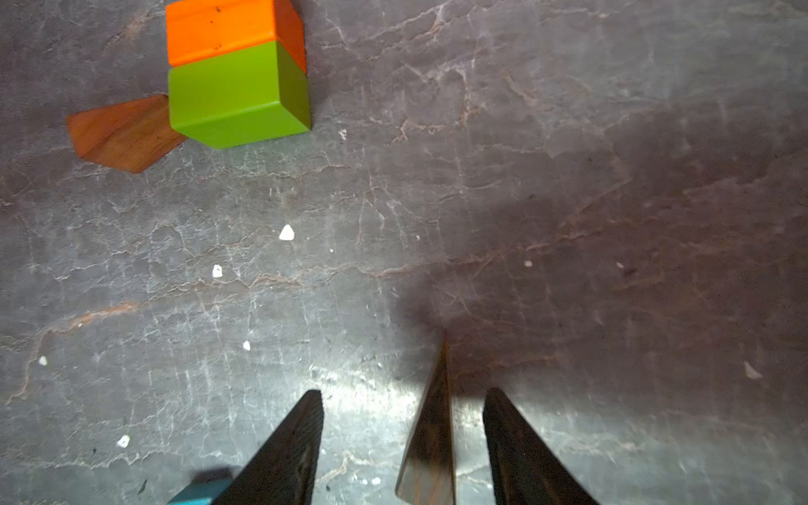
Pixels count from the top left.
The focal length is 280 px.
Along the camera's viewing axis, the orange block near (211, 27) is 136 mm out.
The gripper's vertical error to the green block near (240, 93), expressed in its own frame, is 89 mm up.
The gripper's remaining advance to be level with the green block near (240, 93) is 85 mm.
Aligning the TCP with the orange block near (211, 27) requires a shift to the left.
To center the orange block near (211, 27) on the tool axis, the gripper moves 92 mm left and 116 mm up.
